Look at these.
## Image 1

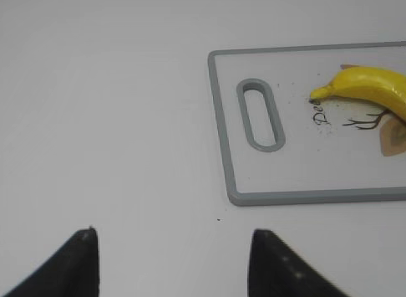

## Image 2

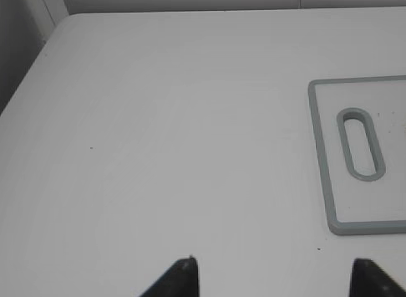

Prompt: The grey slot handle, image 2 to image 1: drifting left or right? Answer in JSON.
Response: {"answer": "left"}

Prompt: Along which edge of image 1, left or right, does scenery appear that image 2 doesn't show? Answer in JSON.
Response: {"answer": "right"}

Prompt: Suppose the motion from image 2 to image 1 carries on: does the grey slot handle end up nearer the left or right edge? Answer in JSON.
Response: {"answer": "left"}

